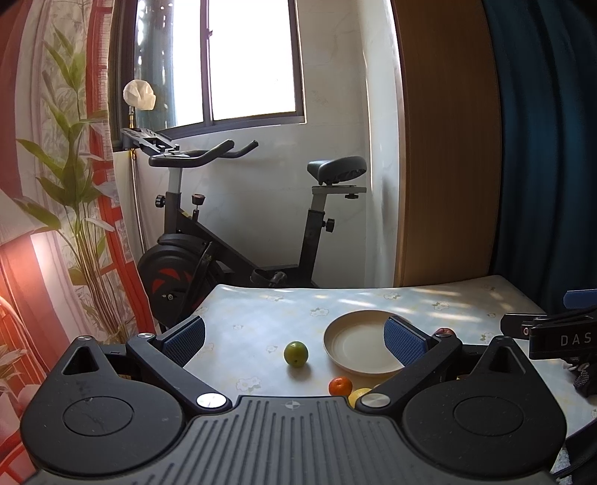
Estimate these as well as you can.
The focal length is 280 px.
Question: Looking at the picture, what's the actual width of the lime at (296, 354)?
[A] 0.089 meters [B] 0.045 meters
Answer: B

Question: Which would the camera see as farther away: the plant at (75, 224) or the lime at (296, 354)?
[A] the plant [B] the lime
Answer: A

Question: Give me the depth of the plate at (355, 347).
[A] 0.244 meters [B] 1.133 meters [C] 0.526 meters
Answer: C

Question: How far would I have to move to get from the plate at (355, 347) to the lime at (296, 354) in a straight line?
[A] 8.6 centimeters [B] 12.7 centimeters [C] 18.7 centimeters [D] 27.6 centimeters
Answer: B

